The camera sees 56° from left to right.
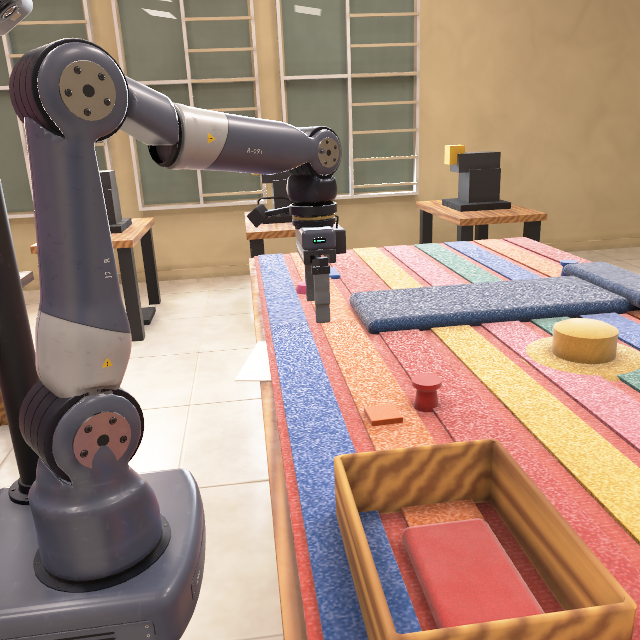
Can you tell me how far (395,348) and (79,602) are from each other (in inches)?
46.82

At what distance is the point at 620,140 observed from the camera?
6.156 metres

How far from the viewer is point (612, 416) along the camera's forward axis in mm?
1282

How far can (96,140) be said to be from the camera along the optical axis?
61.3 cm

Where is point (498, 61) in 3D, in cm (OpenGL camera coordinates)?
(171.9, 249.0, -576.2)

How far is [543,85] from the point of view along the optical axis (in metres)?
5.886

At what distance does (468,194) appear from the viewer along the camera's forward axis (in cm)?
461.8

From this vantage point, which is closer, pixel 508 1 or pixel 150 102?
pixel 150 102

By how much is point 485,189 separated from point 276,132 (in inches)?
163.05

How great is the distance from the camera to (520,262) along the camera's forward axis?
8.829 feet

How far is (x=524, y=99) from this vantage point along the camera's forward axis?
5.903 m

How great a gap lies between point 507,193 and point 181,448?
4.676 meters

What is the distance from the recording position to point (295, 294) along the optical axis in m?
2.331

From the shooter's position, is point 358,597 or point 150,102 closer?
point 150,102

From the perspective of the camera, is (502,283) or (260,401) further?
(260,401)

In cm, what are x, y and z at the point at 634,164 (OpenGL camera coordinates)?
(328.8, 162.6, -625.4)

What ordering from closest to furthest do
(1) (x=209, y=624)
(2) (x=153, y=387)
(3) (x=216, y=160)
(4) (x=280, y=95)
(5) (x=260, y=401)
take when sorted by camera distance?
(3) (x=216, y=160)
(1) (x=209, y=624)
(5) (x=260, y=401)
(2) (x=153, y=387)
(4) (x=280, y=95)

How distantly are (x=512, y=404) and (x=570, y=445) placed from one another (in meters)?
0.196

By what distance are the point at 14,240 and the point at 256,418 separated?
12.831 ft

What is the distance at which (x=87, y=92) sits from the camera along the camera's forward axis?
586mm

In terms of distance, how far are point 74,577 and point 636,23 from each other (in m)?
6.919

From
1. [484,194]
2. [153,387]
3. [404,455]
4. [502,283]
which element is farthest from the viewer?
[484,194]

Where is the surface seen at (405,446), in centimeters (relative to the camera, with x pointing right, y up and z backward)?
(17.1, -25.4, -120.0)
